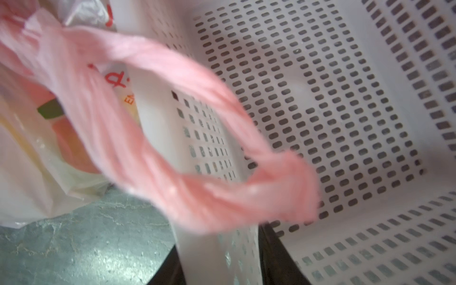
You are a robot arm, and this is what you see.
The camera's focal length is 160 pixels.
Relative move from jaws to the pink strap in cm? Move 6.2 cm to the left, 8.7 cm up and 0.3 cm forward.
